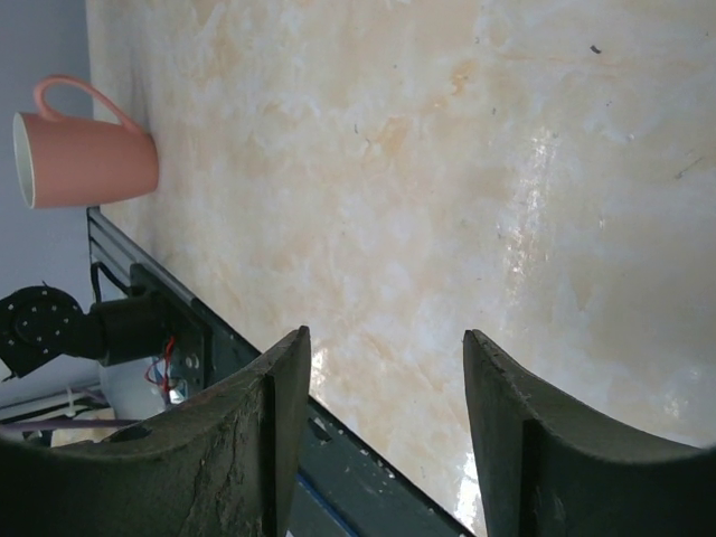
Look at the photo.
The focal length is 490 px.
Would you say pixel (572, 517) sits under 11 cm away from the camera? Answer yes or no.
Answer: Yes.
Would you say pixel (696, 380) sits under 20 cm away from the camera? Answer yes or no.
Answer: Yes.
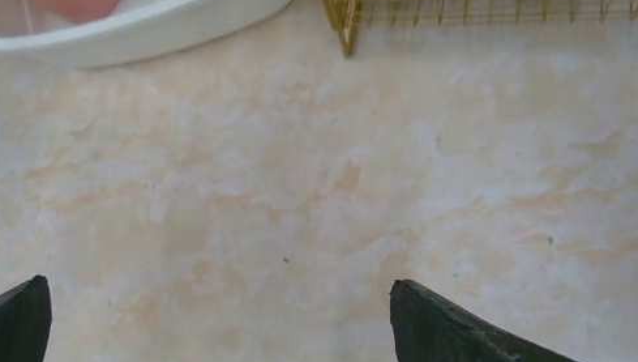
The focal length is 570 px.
Would you say pixel (526, 45) sits under 70 cm away from the camera? Answer yes or no.
Answer: Yes.
Would you say pixel (418, 277) sits under 50 cm away from the camera? Answer yes or no.
Answer: Yes.
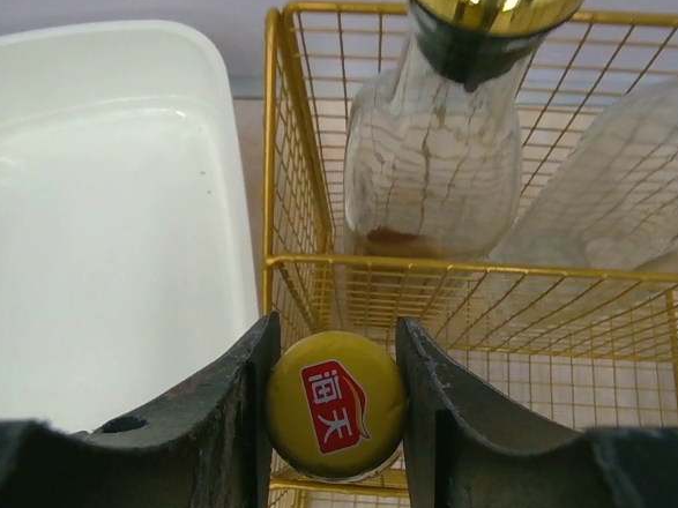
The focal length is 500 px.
Would you say pixel (138, 47) sits under 70 cm away from the camera? Answer yes or no.
Answer: Yes.
Would you say pixel (489, 346) sits under 70 cm away from the camera? Answer yes or no.
Answer: Yes.
